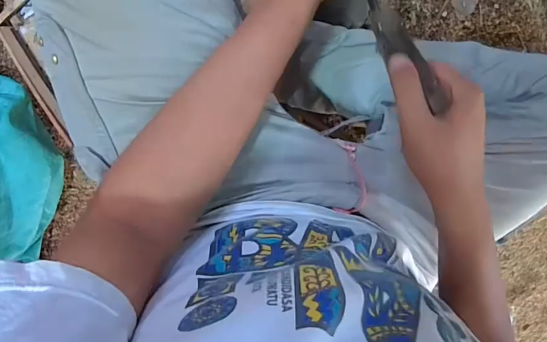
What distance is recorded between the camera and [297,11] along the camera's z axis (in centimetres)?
33.0

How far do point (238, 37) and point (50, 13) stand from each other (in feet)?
0.549

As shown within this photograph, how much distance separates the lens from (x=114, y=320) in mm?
199

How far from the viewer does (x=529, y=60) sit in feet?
1.426

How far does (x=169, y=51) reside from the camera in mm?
308

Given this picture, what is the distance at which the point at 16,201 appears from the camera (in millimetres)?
633

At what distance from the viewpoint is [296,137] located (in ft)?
1.337

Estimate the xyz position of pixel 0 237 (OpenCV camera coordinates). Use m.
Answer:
(-0.519, 0.129, 0.617)

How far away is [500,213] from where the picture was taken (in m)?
0.429

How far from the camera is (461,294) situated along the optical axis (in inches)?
11.88

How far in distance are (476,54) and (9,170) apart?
783 millimetres

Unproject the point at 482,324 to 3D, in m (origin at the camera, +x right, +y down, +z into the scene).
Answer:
(0.182, 0.137, 0.296)

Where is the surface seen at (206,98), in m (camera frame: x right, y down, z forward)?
(-0.052, -0.055, 0.301)

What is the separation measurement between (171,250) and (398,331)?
0.631ft

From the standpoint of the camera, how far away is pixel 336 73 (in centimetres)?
55.3
